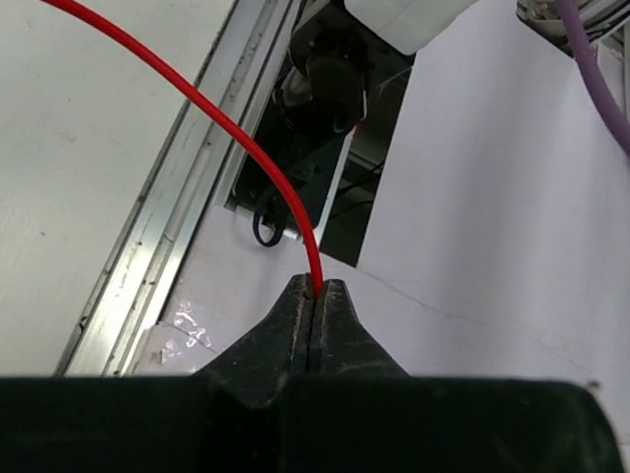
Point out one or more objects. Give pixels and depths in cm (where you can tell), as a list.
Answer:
- red cable (186, 87)
- metal rail (210, 161): 39.2 cm

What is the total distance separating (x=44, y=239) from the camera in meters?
0.330

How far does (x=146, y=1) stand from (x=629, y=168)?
21.77 inches

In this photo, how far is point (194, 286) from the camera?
0.360m

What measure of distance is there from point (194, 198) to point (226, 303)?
0.079 meters

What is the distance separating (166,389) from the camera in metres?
0.037

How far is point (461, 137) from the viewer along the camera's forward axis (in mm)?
500

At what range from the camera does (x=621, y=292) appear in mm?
549

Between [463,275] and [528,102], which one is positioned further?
[528,102]

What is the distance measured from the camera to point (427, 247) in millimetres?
455

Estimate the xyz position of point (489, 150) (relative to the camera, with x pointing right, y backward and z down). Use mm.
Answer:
(174, -511, -85)

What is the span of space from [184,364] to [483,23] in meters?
0.456

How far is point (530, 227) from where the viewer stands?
1.685 ft

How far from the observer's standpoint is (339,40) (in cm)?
29.5

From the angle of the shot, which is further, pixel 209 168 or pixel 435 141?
pixel 435 141

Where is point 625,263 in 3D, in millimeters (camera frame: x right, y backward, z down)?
(346, -562, 30)

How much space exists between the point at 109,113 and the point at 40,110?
4.2 cm

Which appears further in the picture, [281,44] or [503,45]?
[503,45]
